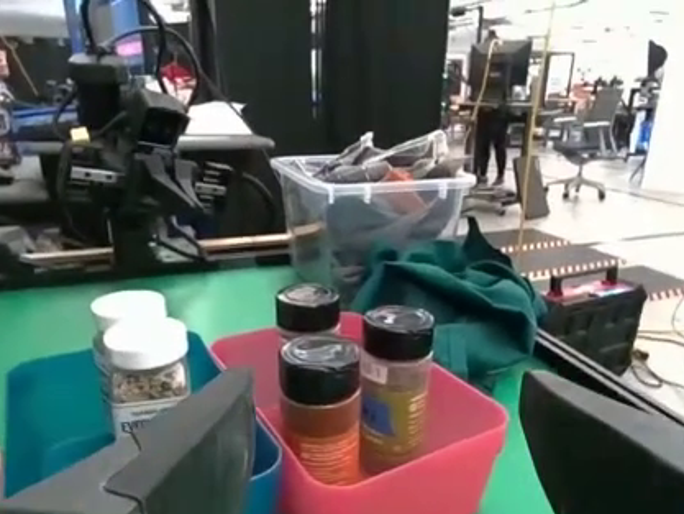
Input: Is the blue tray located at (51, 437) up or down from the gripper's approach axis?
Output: Go down.
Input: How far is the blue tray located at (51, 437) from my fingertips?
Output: I estimate 34.8 centimetres.
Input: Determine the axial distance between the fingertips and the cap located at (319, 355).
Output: About 16.1 centimetres.
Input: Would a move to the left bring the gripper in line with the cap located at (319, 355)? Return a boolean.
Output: true
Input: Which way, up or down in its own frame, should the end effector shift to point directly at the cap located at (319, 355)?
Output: You'd move down.
